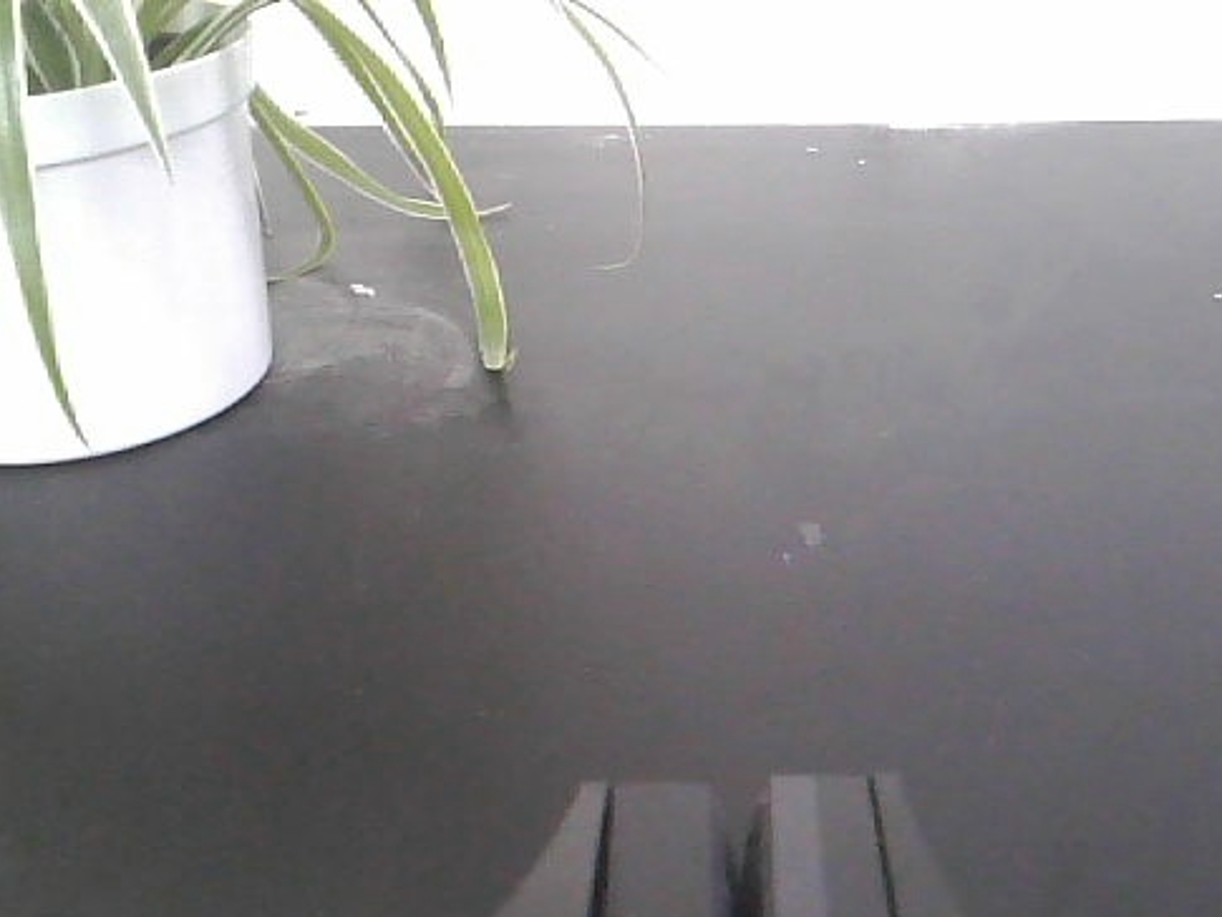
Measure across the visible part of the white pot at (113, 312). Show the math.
Real size ≈ 12.7 cm
Edges: (97, 87), (124, 447)
Size in pixels = √((124 − 97)² + (447 − 87)²) = 361 px
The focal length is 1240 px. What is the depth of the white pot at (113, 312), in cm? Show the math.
Depth = focal length × real size ÷ size in pixels = 1240 × 12.7 ÷ 361 = 43.6 cm
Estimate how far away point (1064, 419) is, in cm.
46.6
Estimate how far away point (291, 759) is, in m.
0.32
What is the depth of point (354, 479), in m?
0.44
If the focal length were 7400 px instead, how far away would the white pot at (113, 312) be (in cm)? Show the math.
Depth = focal length × real size ÷ size in pixels = 7400 × 12.7 ÷ 361 = 260.3 cm
